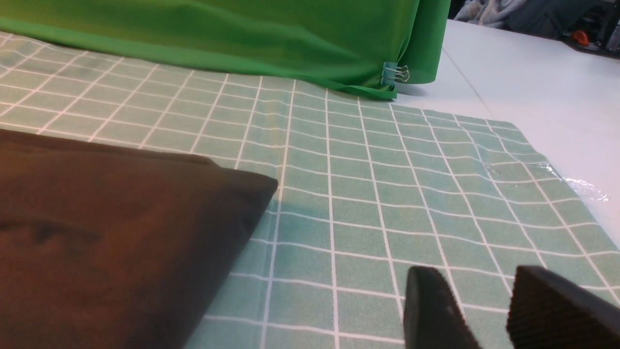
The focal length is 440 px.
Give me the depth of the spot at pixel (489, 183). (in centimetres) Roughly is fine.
50 cm
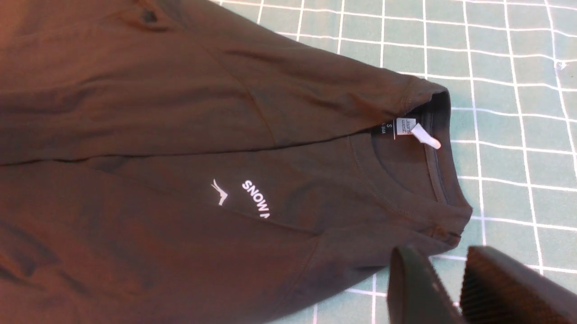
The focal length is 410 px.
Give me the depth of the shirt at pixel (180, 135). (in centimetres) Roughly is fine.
41 cm
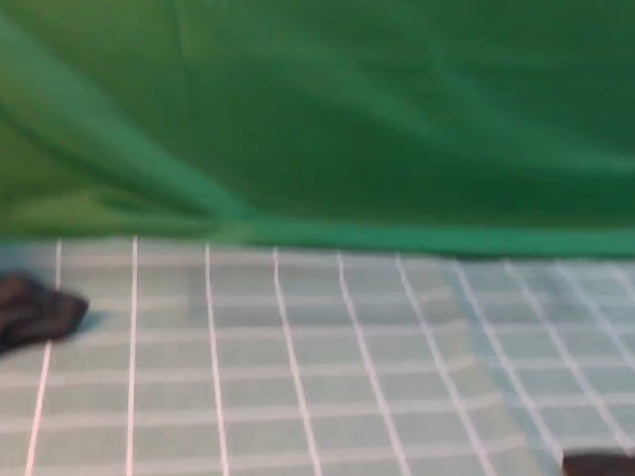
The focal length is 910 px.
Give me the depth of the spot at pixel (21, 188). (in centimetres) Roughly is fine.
67 cm
